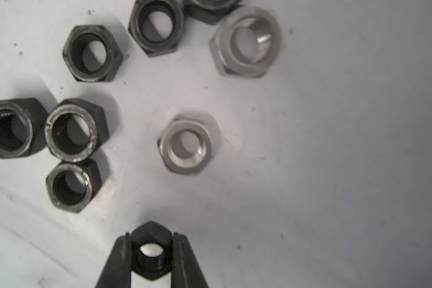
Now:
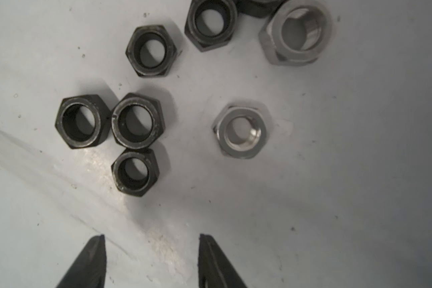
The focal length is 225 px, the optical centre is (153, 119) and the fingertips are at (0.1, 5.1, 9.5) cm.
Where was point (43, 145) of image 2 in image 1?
out of view
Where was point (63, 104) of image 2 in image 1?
out of view
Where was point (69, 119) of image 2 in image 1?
[2, 123]
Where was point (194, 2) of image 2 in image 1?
[137, 2]
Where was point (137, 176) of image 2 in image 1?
[78, 188]
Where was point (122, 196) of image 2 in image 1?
[60, 211]
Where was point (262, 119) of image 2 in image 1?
[208, 135]
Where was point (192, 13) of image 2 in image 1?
[135, 15]
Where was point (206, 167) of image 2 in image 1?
[152, 182]
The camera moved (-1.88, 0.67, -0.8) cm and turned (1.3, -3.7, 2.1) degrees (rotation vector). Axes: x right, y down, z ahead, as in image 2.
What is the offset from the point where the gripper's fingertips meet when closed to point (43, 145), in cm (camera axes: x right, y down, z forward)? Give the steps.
Same point in image 1: out of view, so can't triangulate
Depth ≈ 12.1 cm
Right of the camera = (x - centre x) · depth / focal length = (43 - 153) · 12.1 / 225 = -5.9 cm
Down from the camera = (y - centre y) · depth / focal length = (145 - 119) · 12.1 / 225 = 1.4 cm
From the fingertips = (right, down, depth) - fingertips = (-5.9, 1.4, 12.1) - (0.1, 5.1, 9.5) = (-6.0, -3.7, 2.6) cm
Between the fingers? no
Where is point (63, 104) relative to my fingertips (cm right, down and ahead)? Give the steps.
Same point in image 1: out of view, so can't triangulate
Depth ≈ 10.3 cm
Right of the camera = (x - centre x) · depth / focal length = (63 - 153) · 10.3 / 225 = -4.1 cm
Down from the camera = (y - centre y) · depth / focal length = (104 - 119) · 10.3 / 225 = -0.7 cm
From the fingertips = (right, down, depth) - fingertips = (-4.1, -0.7, 10.3) - (0.1, 5.1, 9.5) = (-4.2, -5.8, 0.8) cm
Between the fingers? no
